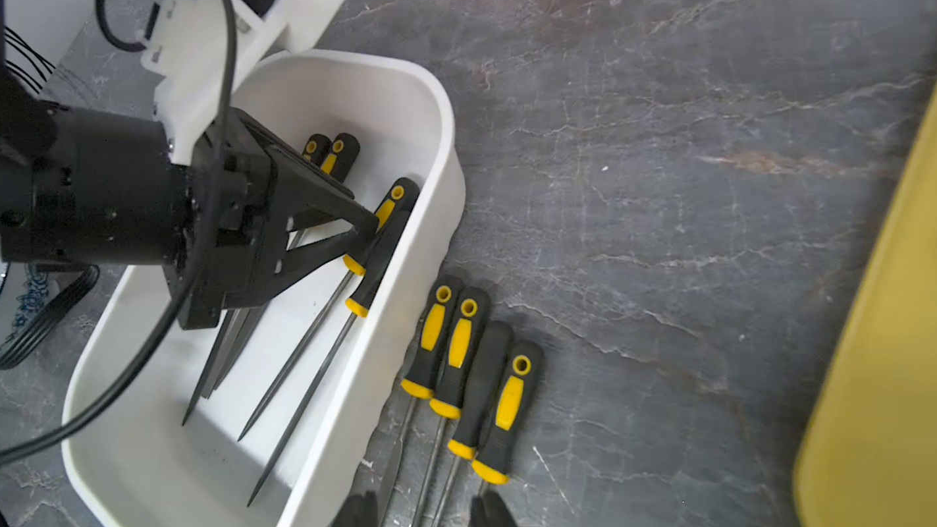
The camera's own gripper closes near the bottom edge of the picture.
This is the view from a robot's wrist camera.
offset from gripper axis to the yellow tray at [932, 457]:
right: 0.178 m, down: 0.038 m
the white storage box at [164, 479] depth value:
0.243 m
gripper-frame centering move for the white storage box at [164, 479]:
left: 0.143 m, down: 0.120 m
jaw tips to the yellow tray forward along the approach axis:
0.049 m
